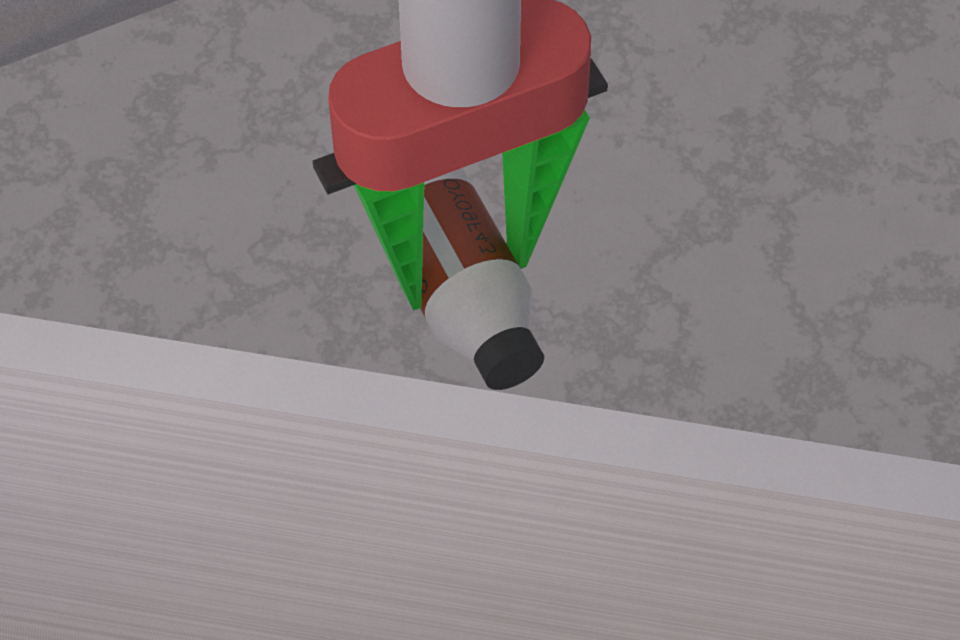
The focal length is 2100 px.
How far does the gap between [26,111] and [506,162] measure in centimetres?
126.4

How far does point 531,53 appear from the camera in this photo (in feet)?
2.829

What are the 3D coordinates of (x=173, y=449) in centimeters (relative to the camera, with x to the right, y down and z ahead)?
(-10.4, 4.4, 71.5)

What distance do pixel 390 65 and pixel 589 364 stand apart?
1108 mm

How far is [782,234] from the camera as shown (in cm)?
202.8

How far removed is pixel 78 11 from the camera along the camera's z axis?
25.22 inches

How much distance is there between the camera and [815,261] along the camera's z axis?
6.598 ft

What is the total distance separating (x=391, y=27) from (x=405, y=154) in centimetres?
134.1

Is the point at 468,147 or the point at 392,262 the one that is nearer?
the point at 468,147

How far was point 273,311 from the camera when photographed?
198.1cm

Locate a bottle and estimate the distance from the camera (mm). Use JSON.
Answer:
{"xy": [475, 285], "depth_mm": 959}

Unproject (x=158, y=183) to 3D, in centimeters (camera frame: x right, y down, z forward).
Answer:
(-31.6, -13.4, 206.2)

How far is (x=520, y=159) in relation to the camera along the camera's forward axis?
0.922 metres

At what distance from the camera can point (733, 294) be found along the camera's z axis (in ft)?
6.531

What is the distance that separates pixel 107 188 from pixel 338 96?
4.094 feet

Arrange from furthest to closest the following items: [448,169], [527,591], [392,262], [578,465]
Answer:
[392,262] → [448,169] → [527,591] → [578,465]

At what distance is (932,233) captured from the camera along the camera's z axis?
202.8 cm

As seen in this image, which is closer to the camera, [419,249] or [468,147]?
[468,147]
